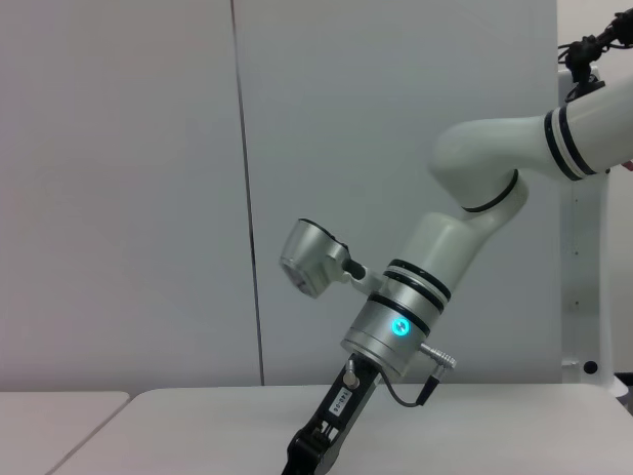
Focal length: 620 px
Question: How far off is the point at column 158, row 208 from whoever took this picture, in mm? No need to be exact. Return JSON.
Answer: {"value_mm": 784}

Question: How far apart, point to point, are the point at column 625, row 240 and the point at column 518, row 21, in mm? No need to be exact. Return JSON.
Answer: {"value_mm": 1362}

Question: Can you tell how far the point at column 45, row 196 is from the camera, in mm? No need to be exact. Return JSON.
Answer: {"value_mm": 796}

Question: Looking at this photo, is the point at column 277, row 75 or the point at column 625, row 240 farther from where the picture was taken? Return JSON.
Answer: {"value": "point at column 625, row 240"}

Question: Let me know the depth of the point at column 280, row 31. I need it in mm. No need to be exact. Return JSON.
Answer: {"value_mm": 725}

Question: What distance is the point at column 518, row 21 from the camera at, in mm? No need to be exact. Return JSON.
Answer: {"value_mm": 694}

